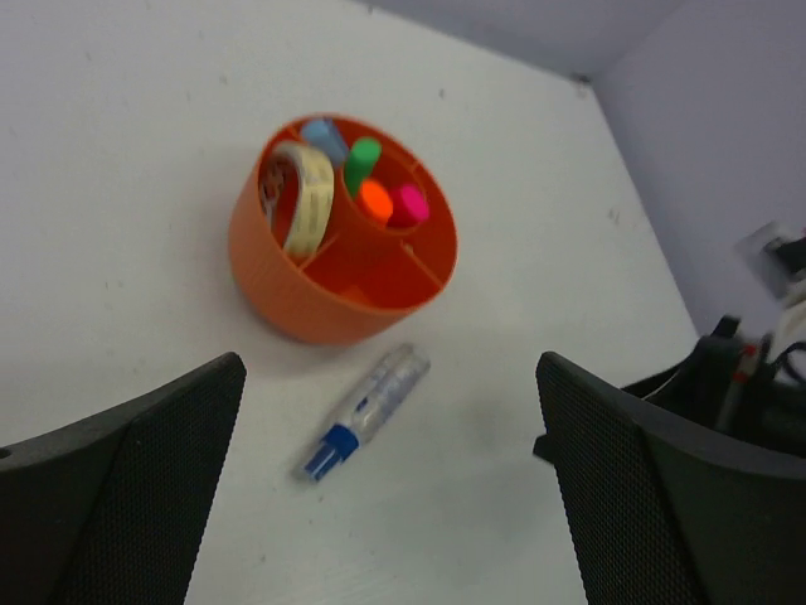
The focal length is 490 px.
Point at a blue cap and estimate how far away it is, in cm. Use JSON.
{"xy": [340, 441], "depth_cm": 31.8}
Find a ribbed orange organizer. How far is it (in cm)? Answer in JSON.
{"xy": [370, 274], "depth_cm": 35.8}
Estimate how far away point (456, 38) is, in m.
0.604
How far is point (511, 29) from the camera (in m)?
0.722
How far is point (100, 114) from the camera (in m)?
0.331
